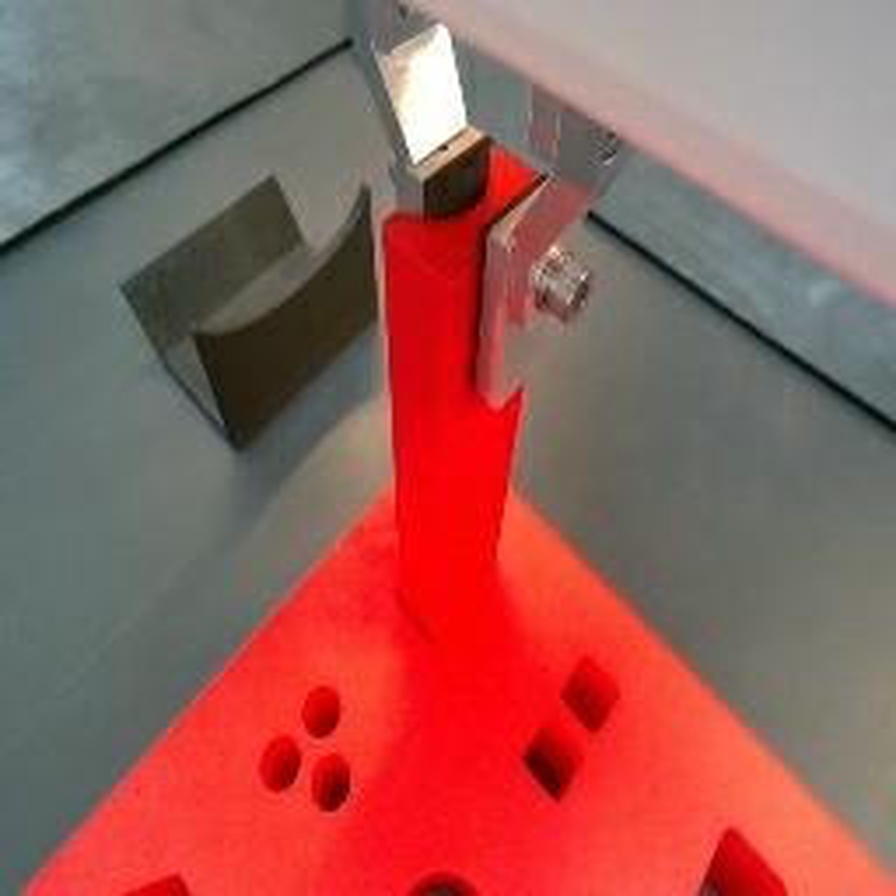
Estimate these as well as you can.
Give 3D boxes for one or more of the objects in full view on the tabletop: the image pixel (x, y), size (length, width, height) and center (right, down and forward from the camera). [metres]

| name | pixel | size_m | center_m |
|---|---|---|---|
| gray curved bracket | [243, 309] | [0.116, 0.107, 0.067] | [-0.122, -0.077, 0.339] |

